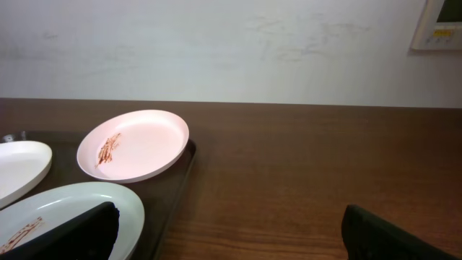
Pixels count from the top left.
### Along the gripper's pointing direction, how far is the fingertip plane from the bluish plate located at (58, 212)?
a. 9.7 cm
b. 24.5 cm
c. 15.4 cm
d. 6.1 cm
c

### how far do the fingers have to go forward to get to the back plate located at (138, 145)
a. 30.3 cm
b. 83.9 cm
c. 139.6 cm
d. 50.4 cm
a

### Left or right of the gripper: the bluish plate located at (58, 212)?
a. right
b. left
b

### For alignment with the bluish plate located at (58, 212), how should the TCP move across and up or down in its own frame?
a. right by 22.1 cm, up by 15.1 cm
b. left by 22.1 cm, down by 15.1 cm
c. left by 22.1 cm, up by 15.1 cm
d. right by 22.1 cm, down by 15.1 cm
b

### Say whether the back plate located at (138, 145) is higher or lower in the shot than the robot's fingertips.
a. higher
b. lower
a

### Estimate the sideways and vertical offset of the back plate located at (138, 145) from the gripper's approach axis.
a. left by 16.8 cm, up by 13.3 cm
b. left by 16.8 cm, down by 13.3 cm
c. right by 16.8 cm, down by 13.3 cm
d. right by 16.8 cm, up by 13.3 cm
b

